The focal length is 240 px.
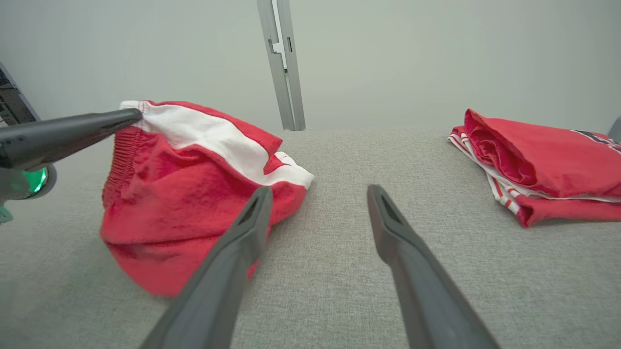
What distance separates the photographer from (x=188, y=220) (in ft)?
0.581

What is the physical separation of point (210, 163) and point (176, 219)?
4.8cm

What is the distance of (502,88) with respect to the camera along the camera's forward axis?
64.6 cm

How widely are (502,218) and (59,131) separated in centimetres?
36.0

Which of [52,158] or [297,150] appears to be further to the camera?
[297,150]

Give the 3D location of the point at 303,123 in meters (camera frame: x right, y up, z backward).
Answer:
(-0.021, 0.163, -0.784)

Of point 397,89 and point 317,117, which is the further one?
point 317,117

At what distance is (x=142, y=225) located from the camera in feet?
0.554

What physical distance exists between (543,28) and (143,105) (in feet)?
2.787

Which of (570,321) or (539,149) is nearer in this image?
(570,321)

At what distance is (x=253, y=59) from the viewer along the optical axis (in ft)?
2.267

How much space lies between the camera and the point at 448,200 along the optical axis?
0.248m

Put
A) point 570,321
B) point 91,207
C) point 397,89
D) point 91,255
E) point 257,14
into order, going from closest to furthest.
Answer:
point 570,321 < point 91,255 < point 91,207 < point 257,14 < point 397,89

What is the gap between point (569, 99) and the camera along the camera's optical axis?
633 millimetres

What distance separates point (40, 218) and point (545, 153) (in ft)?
2.061

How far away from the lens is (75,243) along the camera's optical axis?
26.2cm

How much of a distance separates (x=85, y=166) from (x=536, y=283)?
651 mm

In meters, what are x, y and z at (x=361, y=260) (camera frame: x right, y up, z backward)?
(0.044, -0.074, -0.203)

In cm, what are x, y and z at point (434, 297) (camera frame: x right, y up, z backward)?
(3.2, -3.2, -6.1)

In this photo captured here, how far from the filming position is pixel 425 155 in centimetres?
32.4

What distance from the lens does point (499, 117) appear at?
0.689 m

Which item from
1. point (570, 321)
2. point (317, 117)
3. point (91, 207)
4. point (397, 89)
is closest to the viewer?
point (570, 321)

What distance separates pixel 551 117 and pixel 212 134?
0.925 m
